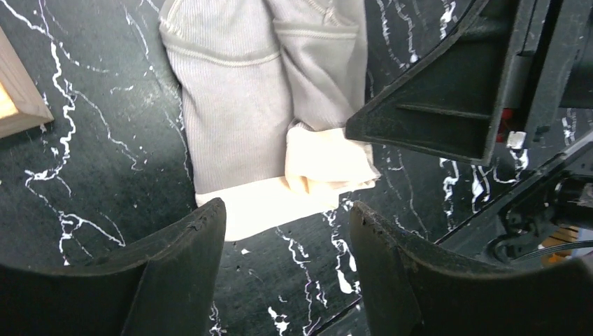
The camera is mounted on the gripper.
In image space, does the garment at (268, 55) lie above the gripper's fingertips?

yes

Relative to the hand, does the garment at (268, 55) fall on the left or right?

left

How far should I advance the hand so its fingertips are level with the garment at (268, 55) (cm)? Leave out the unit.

12.1

